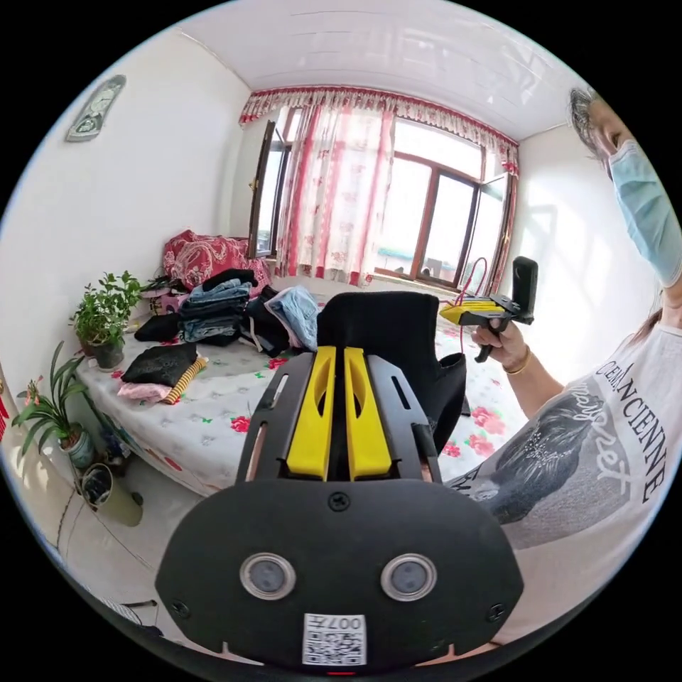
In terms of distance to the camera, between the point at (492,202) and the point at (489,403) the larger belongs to the point at (492,202).
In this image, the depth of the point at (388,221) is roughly 2.1 m.
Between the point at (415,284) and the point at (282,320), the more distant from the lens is the point at (415,284).
